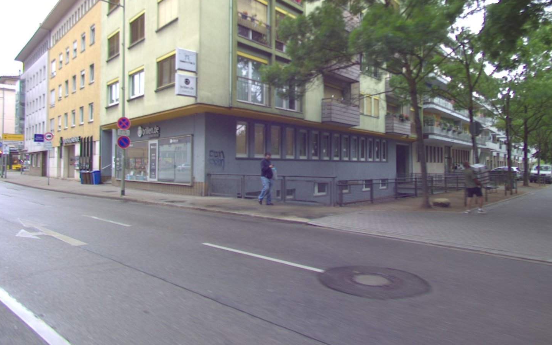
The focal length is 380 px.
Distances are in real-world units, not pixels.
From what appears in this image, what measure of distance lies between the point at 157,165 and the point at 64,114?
20010 mm

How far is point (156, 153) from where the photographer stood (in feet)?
66.2

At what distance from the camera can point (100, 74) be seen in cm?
2744

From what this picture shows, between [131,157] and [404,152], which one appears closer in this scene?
[131,157]

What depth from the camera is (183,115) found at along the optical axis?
692 inches

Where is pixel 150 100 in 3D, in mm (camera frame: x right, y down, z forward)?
(-6135, -3434, 18596)

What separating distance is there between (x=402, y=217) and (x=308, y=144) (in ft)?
41.9

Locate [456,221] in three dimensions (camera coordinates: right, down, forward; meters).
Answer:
(4.78, 1.26, 10.21)

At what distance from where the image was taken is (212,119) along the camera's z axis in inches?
675

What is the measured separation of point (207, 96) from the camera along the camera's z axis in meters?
15.6

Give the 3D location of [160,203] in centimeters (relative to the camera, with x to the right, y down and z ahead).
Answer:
(-442, 113, 1468)

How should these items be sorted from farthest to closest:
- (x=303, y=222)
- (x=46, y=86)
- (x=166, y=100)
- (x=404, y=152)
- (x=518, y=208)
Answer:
1. (x=46, y=86)
2. (x=404, y=152)
3. (x=303, y=222)
4. (x=166, y=100)
5. (x=518, y=208)

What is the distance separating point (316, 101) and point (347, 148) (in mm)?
6356

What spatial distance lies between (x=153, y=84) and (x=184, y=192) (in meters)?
5.29

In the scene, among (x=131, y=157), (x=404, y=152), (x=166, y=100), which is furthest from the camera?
(x=404, y=152)

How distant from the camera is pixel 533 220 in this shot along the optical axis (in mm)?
10917

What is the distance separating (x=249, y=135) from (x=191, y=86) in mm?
4741

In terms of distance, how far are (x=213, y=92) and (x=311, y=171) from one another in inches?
370

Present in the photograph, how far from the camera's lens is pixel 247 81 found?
17.6 m

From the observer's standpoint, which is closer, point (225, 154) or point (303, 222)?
point (225, 154)

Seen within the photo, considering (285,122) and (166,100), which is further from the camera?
(285,122)

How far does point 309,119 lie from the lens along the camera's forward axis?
21269 mm

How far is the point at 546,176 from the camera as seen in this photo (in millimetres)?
35622
